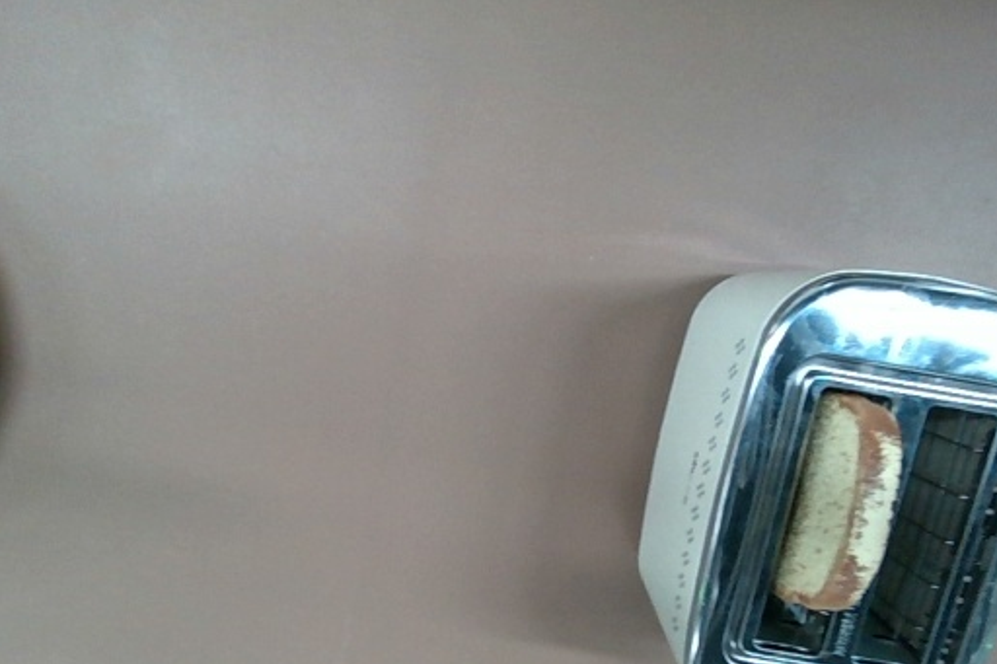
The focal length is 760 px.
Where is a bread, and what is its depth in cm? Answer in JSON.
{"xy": [836, 544], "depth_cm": 36.8}
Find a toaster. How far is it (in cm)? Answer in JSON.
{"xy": [964, 363], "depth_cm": 35.6}
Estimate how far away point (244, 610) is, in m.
0.597
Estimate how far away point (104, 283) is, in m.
0.551
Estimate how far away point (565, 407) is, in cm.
55.0
